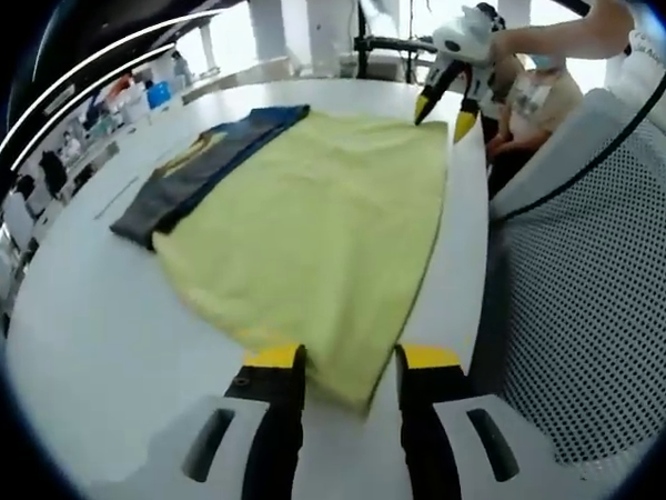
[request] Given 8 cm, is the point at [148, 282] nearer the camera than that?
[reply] No.
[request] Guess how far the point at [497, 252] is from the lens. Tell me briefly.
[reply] The camera is separated from the point at [497, 252] by 15.7 cm.
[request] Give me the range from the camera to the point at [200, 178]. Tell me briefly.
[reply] The distance between the lens and the point at [200, 178] is 26.2 cm.
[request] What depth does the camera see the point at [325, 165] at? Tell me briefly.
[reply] Along the camera's viewing axis, the point at [325, 165] is 24.5 cm out.
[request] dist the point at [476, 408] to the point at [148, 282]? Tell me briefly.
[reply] The estimated distance from the point at [148, 282] to the point at [476, 408] is 25.1 cm.
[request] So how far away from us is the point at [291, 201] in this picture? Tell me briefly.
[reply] The point at [291, 201] lies at roughly 21.1 cm from the camera.
